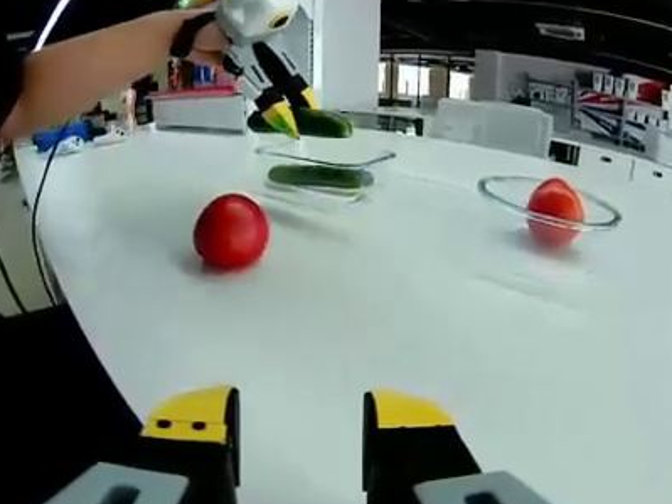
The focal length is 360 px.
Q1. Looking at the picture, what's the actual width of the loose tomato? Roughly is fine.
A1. 3 inches

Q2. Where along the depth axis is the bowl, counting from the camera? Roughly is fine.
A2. 13 inches

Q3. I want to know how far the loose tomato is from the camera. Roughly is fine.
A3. 12 inches

